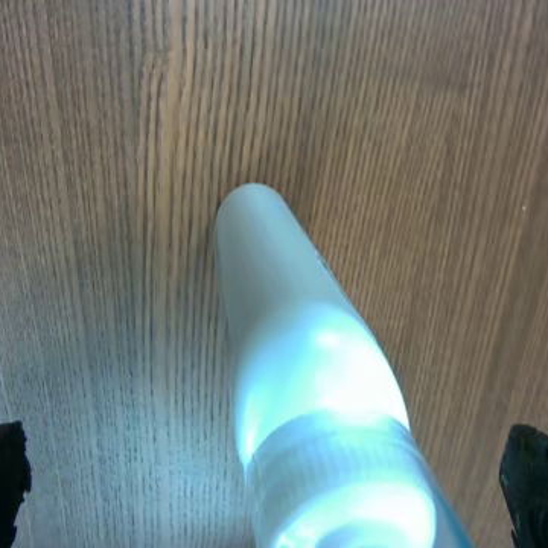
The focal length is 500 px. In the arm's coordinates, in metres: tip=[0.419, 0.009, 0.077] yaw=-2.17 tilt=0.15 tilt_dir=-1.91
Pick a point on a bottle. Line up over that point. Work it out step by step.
Bottle: at (343, 489)
Spot straight below the gripper: (227, 264)
Error right in the picture ≈ 0.008 m
Error up in the picture ≈ 0.014 m (as if seen from straight overhead; perspective puts the point's pixel below the landing spot)
Picture right, in the arm's axes = (cos(yaw), sin(yaw)) = (cos(-2.17), sin(-2.17)) = (-0.564, -0.826)
Picture up, in the arm's axes = (-sin(yaw), cos(yaw)) = (0.826, -0.564)
Move = error right × picture right + error up × picture up = 0.008 × (-0.564, -0.826) + 0.014 × (0.826, -0.564) = (0.007, -0.015) m
Target = tip + move = (0.419, 0.009) + (0.007, -0.015) = (0.426, -0.006) m
Distance to move = √(0.007² + (-0.015)²) = 0.017 m
Already lined up (within 0.02 m)? 0.017 < 0.02, so yes
